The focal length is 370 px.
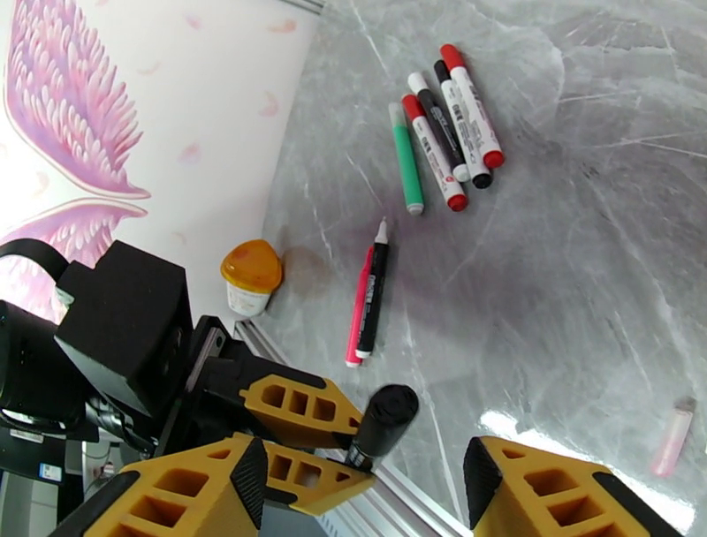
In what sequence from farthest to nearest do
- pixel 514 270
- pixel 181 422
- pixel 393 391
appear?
pixel 514 270
pixel 181 422
pixel 393 391

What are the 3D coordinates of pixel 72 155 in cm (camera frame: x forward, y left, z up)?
(51.8, 56.6, 22.4)

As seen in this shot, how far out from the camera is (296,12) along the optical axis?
66.4 cm

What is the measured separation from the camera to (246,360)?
0.165 metres

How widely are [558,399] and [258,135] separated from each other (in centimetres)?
70.0

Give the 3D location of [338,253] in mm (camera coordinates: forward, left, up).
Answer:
(444, 29, 21)

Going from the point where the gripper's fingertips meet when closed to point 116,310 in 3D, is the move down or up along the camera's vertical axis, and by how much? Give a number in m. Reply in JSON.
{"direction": "up", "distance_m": 0.037}

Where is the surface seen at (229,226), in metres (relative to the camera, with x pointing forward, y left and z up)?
(0.719, 0.271, 0.088)

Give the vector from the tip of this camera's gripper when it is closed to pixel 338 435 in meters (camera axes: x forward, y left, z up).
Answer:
(0.064, 0.013, -0.024)

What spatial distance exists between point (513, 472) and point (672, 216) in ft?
0.590

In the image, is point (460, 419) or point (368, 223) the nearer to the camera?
point (460, 419)

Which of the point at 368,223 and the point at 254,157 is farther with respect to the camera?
the point at 254,157

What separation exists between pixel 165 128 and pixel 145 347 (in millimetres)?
681

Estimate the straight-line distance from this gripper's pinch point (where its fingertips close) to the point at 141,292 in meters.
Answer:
0.080

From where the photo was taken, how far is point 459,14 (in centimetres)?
30.9

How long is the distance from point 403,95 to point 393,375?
29.0 cm

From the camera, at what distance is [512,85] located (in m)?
0.255

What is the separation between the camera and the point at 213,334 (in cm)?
18.1

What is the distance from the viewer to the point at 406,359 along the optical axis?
0.326 m

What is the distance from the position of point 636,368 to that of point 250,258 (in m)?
0.517

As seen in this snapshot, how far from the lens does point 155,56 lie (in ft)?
1.802

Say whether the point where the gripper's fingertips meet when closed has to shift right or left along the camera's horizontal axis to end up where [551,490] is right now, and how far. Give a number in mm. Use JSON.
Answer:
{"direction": "right", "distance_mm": 42}

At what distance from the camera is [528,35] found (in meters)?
0.239

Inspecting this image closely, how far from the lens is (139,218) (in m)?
0.626

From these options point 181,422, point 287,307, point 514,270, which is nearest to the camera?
point 181,422

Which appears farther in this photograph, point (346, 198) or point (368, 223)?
point (346, 198)

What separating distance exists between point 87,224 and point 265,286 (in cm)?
40.8
